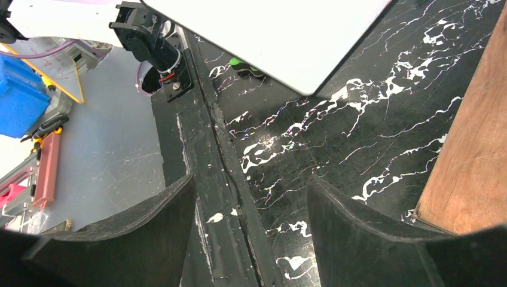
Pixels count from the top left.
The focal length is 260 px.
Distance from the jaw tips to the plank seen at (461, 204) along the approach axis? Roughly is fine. 0.03 m.
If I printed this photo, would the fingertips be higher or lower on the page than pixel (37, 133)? Lower.
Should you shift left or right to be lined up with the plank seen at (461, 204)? Right.
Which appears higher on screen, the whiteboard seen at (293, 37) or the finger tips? The whiteboard seen at (293, 37).
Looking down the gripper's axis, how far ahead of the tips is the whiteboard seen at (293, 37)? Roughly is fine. 0.22 m.
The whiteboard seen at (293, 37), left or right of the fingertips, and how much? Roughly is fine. Right: 0.06 m.
